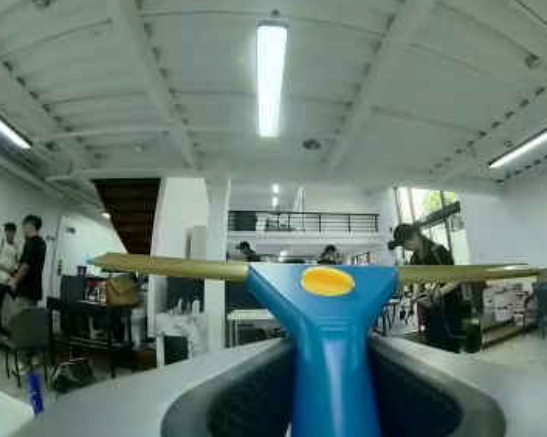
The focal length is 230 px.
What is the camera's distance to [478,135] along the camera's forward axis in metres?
2.44

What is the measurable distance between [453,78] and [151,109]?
129.65 inches

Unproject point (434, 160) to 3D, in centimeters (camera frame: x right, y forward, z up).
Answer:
(263.8, 325.8, 101.0)

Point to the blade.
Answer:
[160,270]

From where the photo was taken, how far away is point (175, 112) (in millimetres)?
2563

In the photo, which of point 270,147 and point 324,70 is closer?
point 324,70

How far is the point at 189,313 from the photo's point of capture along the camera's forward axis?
282.1cm

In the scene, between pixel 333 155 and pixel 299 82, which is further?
pixel 333 155

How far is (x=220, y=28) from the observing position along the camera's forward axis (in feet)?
5.33

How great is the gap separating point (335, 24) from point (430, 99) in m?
1.39

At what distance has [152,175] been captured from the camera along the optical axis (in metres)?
3.67

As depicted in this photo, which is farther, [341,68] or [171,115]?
[171,115]

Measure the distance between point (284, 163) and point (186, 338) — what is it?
2.77m

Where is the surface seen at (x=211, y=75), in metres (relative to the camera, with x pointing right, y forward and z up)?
(-0.642, 2.113, 1.368)

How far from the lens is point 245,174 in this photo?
11.805ft

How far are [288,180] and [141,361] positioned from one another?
3389mm

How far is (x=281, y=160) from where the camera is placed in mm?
3699

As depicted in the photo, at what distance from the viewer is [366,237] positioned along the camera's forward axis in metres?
5.97
